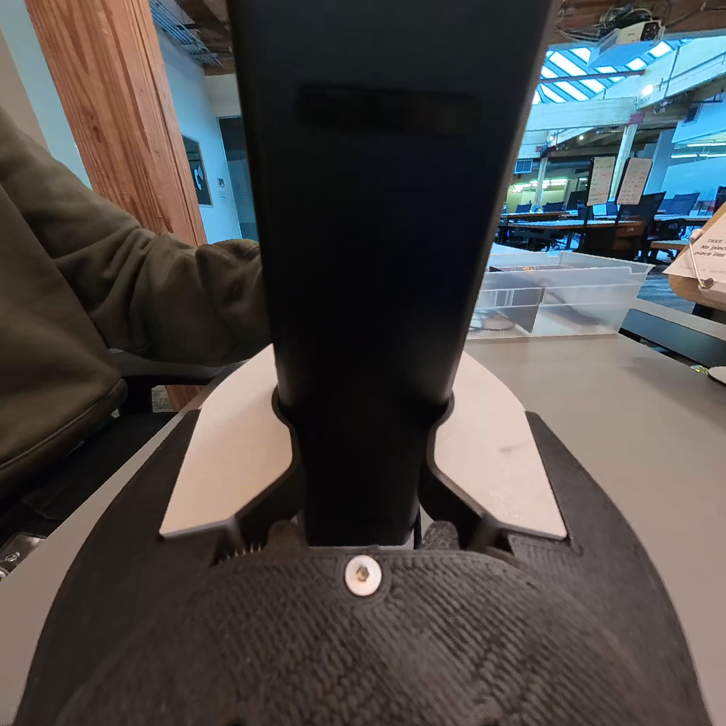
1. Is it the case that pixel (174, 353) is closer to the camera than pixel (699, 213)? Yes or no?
Yes.
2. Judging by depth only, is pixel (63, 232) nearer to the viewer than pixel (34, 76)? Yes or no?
Yes.
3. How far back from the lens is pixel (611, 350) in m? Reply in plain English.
Around 0.41 m.
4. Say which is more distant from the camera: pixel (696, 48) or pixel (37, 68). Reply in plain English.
Pixel (696, 48), I'd say.
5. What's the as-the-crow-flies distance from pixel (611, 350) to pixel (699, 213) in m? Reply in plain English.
Best guess: 6.11 m.
